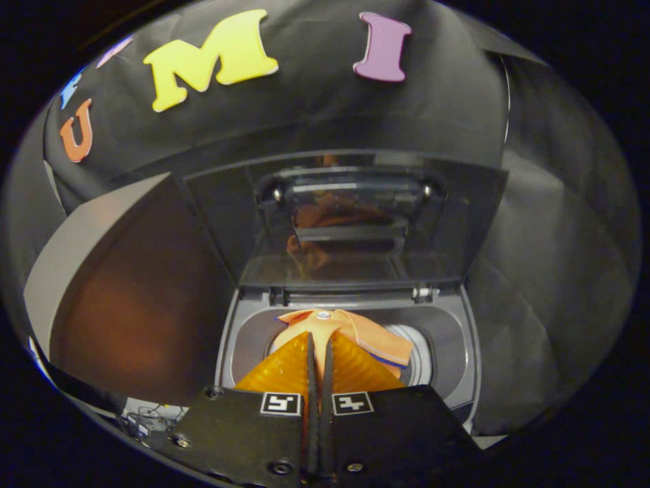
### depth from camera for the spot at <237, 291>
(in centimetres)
33.9 cm

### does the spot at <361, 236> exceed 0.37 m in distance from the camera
no

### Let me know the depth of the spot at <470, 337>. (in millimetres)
241 mm

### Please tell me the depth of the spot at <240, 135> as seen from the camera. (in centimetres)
48.0 cm

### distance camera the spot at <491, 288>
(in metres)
0.536 m

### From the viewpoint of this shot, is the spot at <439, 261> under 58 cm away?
yes

